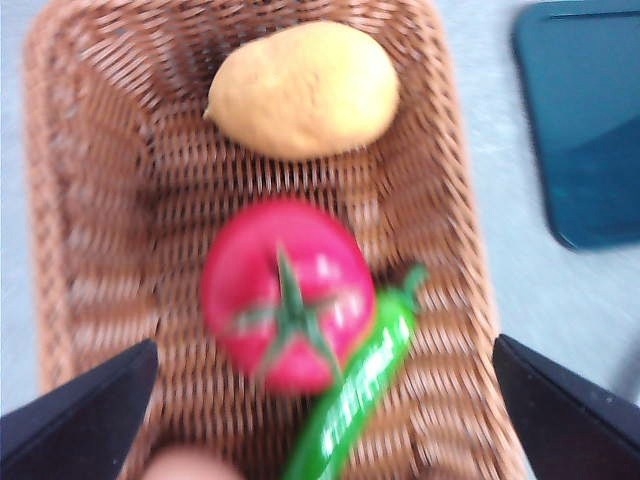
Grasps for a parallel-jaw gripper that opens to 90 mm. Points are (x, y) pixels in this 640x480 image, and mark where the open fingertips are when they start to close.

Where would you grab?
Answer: [[189, 274], [384, 315]]

